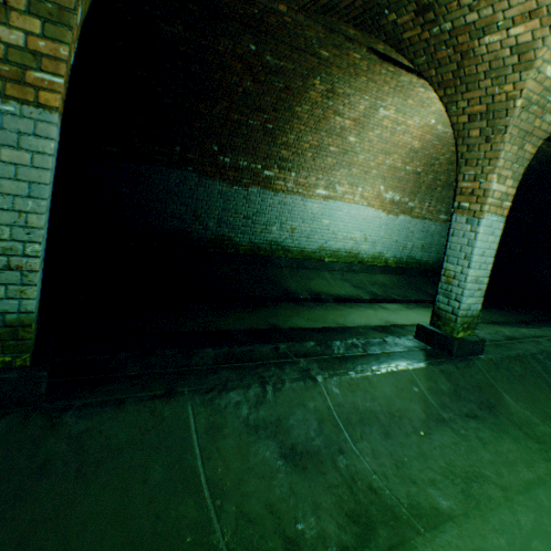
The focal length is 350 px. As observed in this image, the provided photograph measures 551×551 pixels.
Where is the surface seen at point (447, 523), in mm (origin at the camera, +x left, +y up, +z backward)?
(-1185, -1687, -2586)

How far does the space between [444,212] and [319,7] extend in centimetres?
861

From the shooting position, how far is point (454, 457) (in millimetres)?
3203

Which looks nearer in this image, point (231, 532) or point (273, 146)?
point (231, 532)

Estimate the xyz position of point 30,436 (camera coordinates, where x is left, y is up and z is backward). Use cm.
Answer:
(147, -95, -225)

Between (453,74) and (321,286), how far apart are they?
18.1 ft

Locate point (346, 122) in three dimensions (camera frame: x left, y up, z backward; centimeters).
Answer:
(-170, 367, -809)

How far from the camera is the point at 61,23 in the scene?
1.93 m

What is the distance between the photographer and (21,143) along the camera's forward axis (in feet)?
6.69

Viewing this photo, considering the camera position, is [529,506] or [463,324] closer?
[529,506]

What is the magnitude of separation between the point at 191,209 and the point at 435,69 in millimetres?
5220

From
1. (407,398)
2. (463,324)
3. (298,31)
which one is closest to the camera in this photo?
(407,398)

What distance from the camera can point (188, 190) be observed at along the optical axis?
7.46 meters

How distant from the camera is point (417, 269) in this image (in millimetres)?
11455

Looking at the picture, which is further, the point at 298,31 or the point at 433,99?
the point at 433,99

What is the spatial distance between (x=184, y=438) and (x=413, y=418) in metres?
2.18

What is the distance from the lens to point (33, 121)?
2033 millimetres

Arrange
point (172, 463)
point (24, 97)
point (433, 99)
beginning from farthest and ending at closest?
point (433, 99)
point (172, 463)
point (24, 97)

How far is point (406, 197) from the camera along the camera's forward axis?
10463 millimetres

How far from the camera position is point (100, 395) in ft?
8.65

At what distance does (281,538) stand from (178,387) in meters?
1.24

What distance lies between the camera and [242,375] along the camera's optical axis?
3262 mm

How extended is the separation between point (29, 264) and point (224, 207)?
232 inches
